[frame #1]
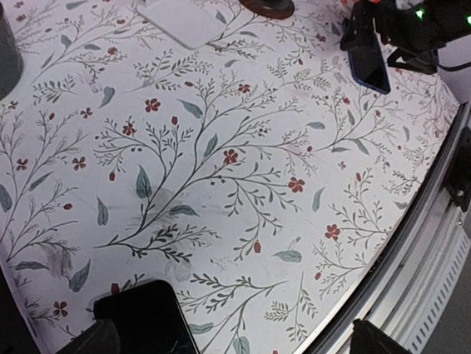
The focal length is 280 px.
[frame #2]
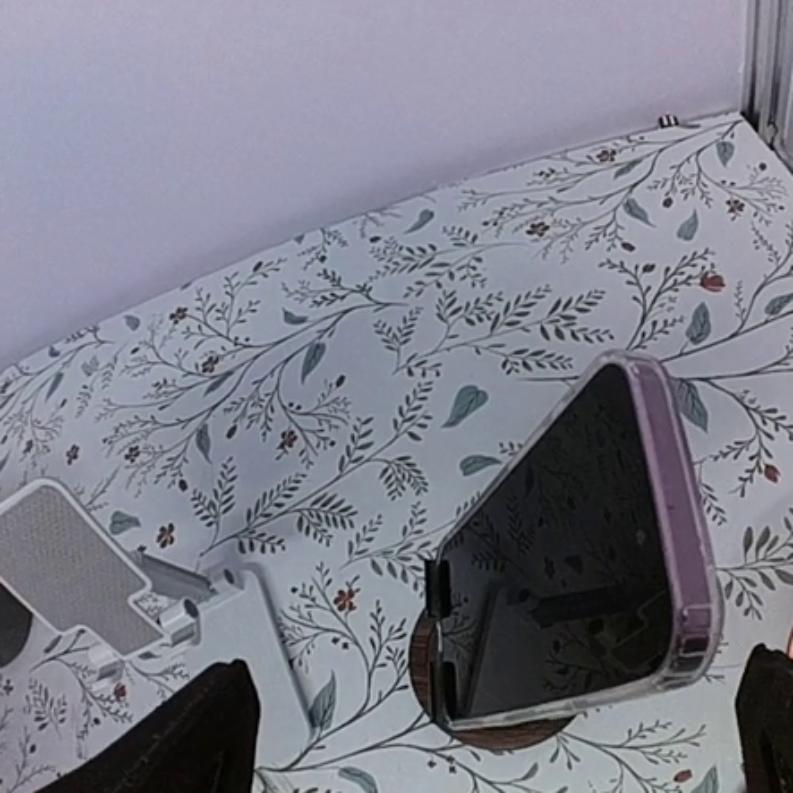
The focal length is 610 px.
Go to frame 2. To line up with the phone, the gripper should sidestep right.
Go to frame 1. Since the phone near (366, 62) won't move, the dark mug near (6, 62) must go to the right in the image to meet it.
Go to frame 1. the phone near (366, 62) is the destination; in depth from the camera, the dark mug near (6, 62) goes farther
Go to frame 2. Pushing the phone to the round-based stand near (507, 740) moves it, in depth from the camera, farther
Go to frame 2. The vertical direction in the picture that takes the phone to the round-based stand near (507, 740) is down.
